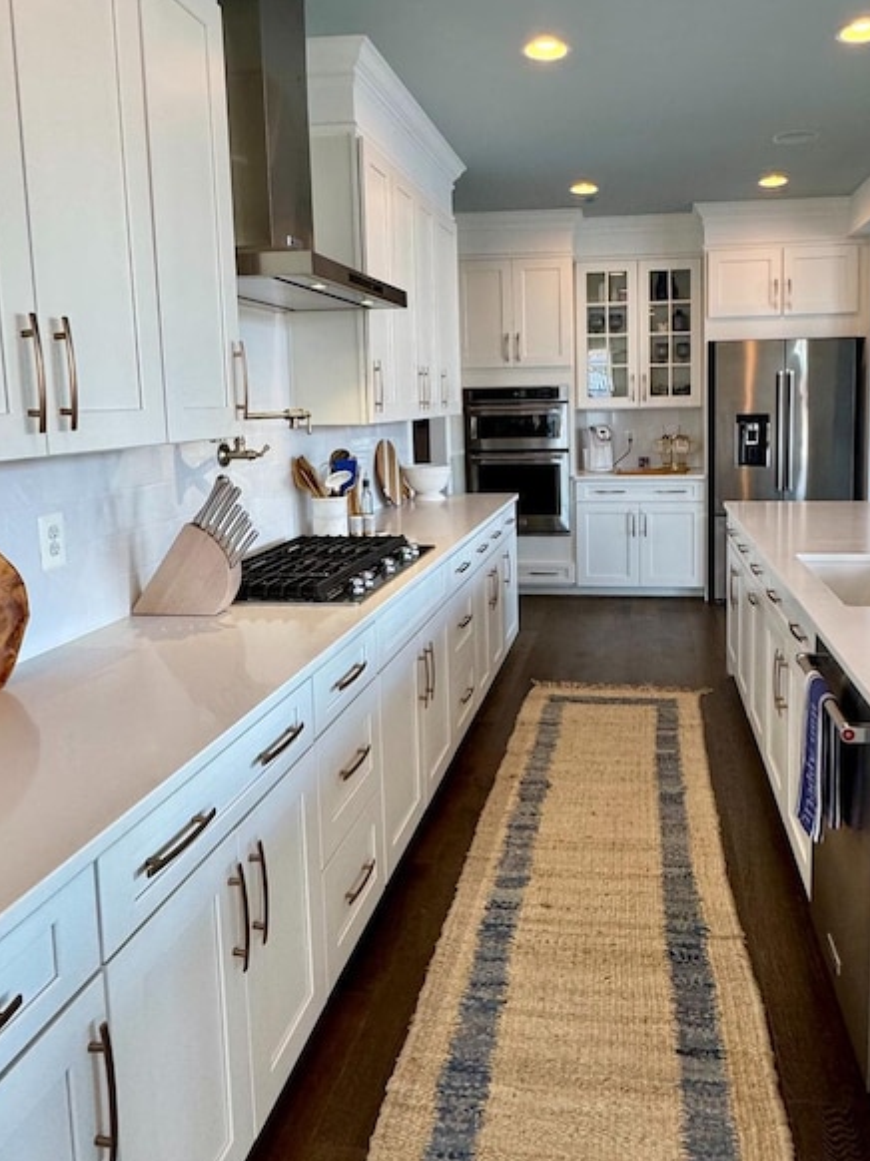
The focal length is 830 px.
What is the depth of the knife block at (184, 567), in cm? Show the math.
Endpoints: (197, 526), (139, 617)
Physical span ≈ 26.4 cm
Apparent span = sqrt((197 - 139)^2 + (617 - 526)^2) = 108 px
Depth = focal length * physical span / apparent span = 830 * 26.4 / 108 = 202.9 cm
